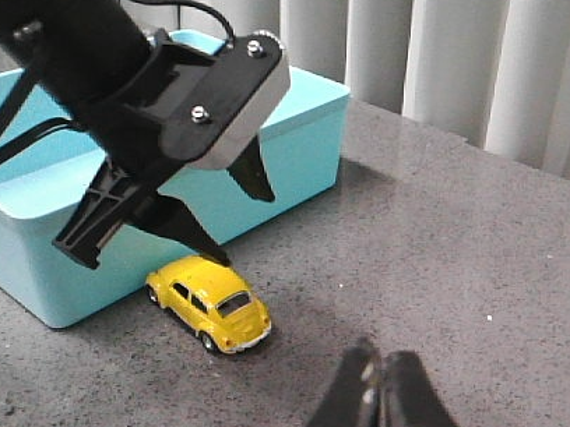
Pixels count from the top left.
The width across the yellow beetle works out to 4.7 cm.
